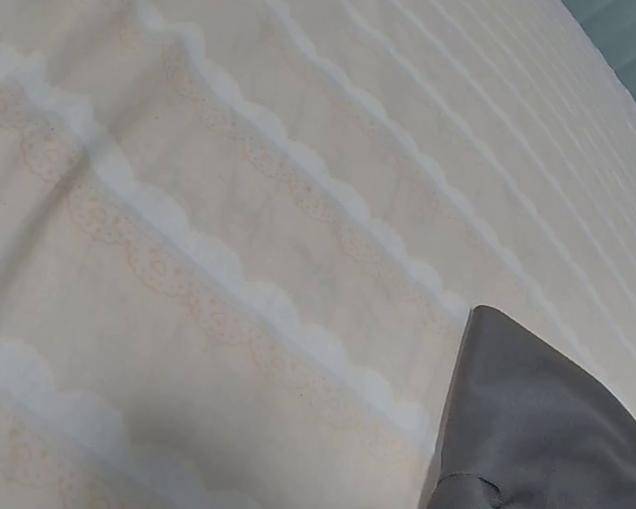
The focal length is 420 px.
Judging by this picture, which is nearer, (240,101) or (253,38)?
(240,101)

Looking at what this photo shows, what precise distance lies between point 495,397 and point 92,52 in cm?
25.3

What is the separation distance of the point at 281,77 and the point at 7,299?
17.2cm

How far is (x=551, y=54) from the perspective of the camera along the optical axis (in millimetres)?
600

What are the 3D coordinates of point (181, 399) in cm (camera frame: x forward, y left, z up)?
(13.4, 4.7, -4.7)

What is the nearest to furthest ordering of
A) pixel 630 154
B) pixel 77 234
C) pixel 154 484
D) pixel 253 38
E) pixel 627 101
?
pixel 154 484 → pixel 77 234 → pixel 253 38 → pixel 630 154 → pixel 627 101

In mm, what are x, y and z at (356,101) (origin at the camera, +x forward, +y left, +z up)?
(256, -22, 94)

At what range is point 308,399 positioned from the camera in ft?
0.52

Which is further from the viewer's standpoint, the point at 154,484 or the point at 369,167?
the point at 369,167

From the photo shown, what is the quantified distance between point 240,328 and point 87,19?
0.16 metres

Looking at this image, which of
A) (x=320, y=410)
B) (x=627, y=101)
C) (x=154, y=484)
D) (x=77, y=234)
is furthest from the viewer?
(x=627, y=101)

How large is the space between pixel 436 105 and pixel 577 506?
0.980 feet

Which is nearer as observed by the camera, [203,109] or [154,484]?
[154,484]

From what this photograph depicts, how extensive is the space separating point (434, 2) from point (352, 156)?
282 millimetres

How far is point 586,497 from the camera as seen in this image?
0.695 feet

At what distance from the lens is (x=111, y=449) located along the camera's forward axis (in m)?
0.12

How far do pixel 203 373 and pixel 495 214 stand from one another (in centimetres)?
23.5

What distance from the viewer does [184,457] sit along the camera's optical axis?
126 mm

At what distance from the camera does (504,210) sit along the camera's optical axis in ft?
0.99

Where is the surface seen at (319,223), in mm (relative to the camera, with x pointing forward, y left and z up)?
(200, -1, 14)

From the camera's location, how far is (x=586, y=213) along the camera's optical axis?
406 millimetres

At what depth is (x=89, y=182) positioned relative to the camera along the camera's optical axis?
14.9 centimetres

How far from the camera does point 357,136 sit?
0.24 meters
